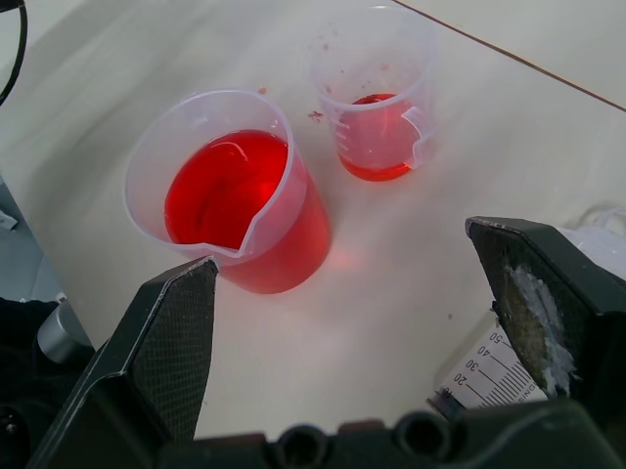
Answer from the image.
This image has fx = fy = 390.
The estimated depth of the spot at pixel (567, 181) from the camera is 9.5 inches.
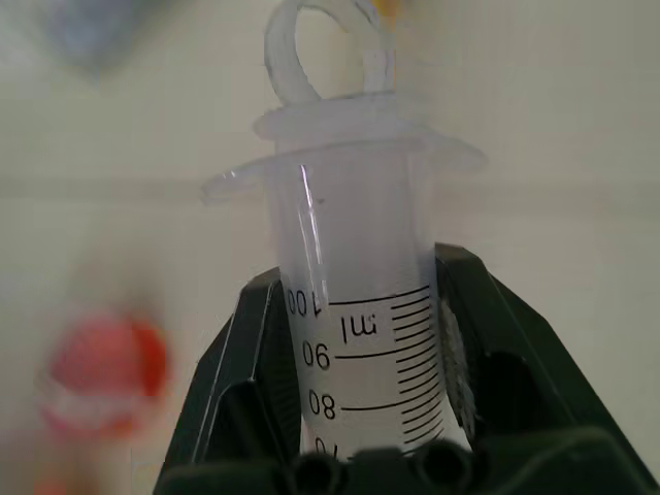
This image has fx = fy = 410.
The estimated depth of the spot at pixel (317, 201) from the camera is 2.9 inches.
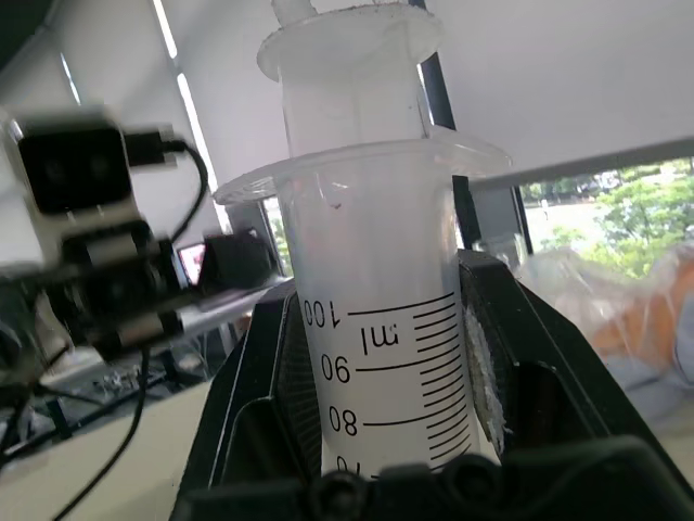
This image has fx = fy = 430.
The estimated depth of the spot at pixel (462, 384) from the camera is 3.3 inches.
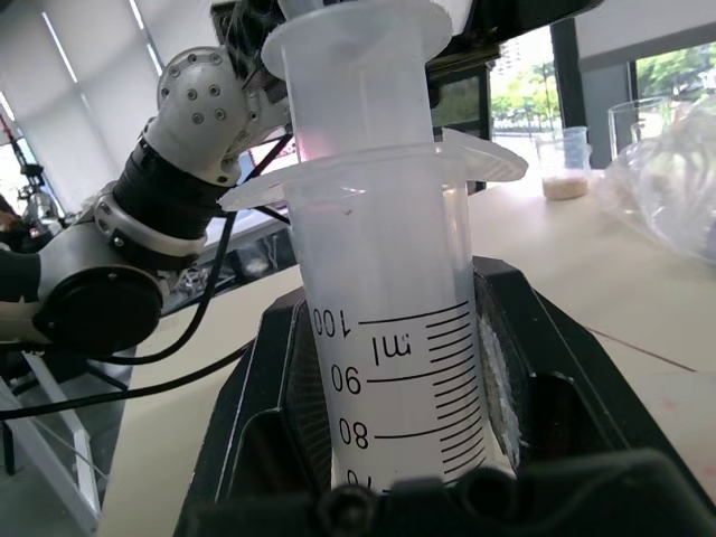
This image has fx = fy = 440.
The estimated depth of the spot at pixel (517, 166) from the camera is 3.3 inches.
